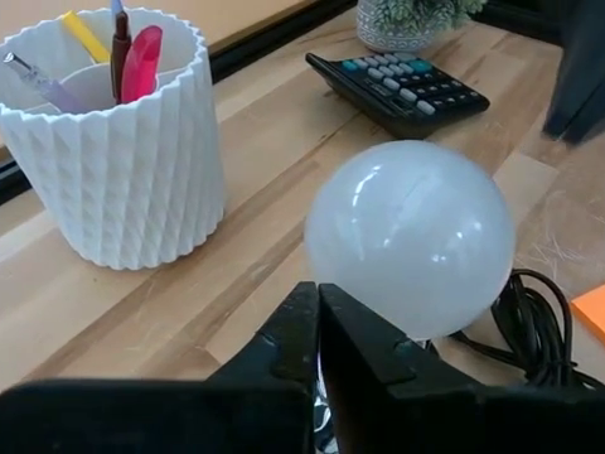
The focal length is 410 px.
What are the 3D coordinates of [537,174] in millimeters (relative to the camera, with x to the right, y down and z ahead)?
(191, -43, 350)

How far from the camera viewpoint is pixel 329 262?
112mm

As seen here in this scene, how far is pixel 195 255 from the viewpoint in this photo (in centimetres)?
27.1

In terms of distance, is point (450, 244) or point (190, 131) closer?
point (450, 244)

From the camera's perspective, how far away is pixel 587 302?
265 millimetres

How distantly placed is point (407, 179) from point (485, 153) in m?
0.289

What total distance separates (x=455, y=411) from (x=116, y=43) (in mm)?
218

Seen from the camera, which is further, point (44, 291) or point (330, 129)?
point (330, 129)

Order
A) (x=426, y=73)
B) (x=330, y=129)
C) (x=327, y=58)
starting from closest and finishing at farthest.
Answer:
1. (x=330, y=129)
2. (x=426, y=73)
3. (x=327, y=58)

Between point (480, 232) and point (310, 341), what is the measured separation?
56 millimetres

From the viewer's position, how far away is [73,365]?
0.214 metres

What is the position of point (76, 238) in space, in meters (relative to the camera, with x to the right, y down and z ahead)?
(-0.136, 0.007, 0.233)

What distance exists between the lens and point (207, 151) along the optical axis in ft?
0.764

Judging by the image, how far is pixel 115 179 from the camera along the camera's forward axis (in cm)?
19.4

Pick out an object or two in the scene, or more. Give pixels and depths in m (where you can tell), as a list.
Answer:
- black cord (527, 331)
- calculator (402, 87): 0.379 m

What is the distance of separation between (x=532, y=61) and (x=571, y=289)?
312 mm

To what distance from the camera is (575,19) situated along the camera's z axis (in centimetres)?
11.4

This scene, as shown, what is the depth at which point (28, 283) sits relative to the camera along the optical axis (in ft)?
0.800
